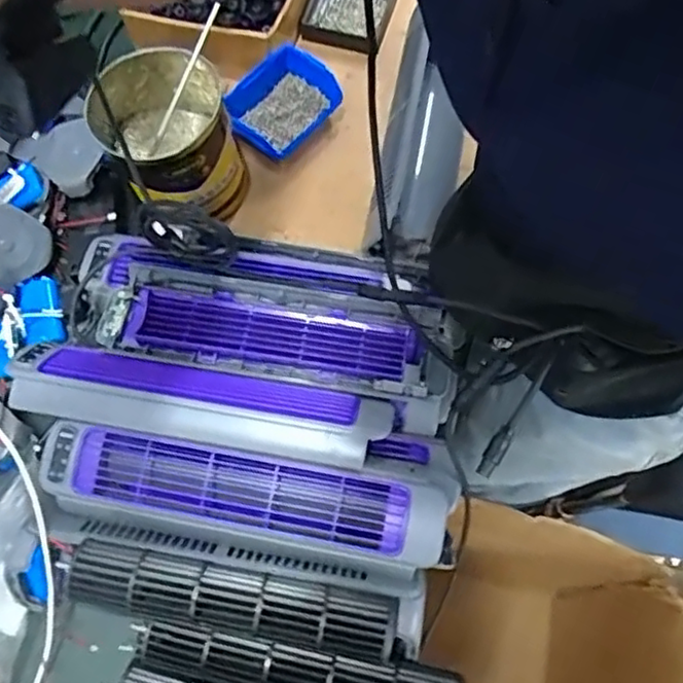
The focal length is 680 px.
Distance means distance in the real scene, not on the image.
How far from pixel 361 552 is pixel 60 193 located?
466 millimetres

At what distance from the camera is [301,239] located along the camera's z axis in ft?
2.210

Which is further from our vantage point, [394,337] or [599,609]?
[599,609]

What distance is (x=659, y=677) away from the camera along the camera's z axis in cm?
73.7

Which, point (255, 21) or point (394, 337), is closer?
point (394, 337)

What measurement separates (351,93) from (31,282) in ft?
1.270

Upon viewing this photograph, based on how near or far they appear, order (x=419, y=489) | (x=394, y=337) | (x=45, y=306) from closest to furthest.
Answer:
(x=419, y=489), (x=394, y=337), (x=45, y=306)

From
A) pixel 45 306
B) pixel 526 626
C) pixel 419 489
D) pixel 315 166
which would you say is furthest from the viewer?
pixel 526 626

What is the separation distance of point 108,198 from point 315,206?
20.5cm

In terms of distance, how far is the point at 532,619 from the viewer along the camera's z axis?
1.171m

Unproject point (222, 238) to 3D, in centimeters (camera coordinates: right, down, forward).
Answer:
(-9.6, -8.4, 55.3)

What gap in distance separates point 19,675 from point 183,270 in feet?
1.139

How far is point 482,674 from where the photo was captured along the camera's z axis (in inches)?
45.65

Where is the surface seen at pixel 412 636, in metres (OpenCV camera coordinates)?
(0.051, 0.210, 0.485)

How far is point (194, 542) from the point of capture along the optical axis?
51.9 cm

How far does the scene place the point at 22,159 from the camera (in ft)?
2.225

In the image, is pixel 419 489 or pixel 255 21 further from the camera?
pixel 255 21

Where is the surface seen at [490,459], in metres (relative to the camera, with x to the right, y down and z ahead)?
(0.089, 0.071, 0.409)

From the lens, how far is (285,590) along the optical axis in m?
0.466

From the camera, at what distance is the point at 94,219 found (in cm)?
66.8

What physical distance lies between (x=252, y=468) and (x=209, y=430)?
4.4 centimetres

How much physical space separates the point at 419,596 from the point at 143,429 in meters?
0.238

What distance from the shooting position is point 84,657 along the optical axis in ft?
1.782
